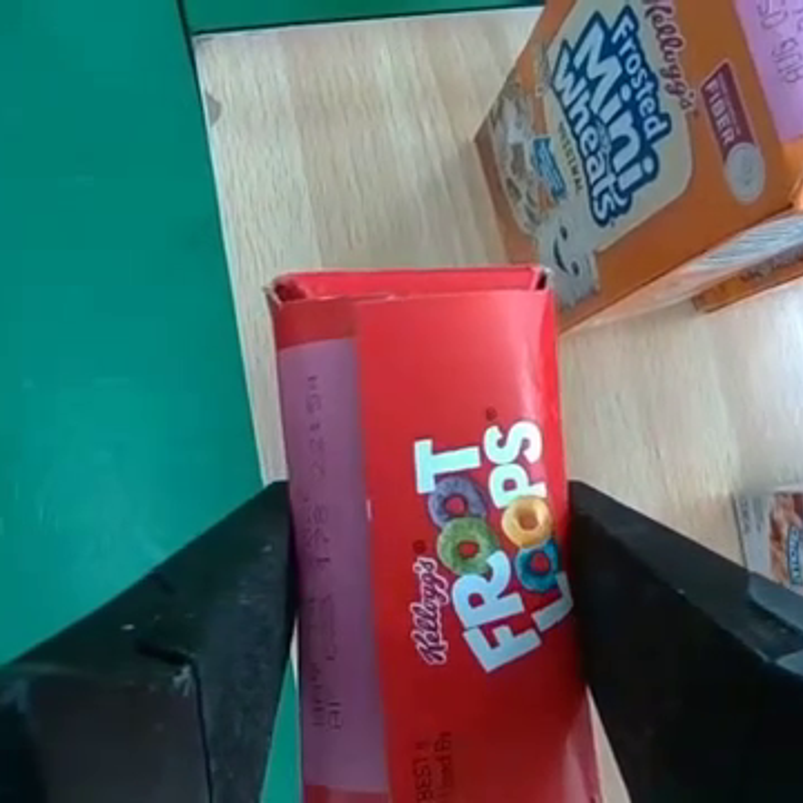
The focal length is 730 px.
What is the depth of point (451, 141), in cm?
23.6
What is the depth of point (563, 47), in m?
0.166
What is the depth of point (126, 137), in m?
0.372
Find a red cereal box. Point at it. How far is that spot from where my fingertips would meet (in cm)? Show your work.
Where the fingertips would meet: at (446, 528), depth ≈ 10.9 cm
Red cereal box: at (440, 681), depth ≈ 8.6 cm
Forward = object depth - fingertip depth = 8.6 - 10.9 = -2.3 cm
Right of the fingertips ≈ -0.3 cm
Down from the fingertips ≈ 1.4 cm
Straight-line distance = sqrt(forward^2 + right^2 + down^2) = sqrt((-2.3)^2 + (-0.3)^2 + 1.4^2) = 2.7 cm
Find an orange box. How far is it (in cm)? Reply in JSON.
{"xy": [708, 126], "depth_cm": 12.8}
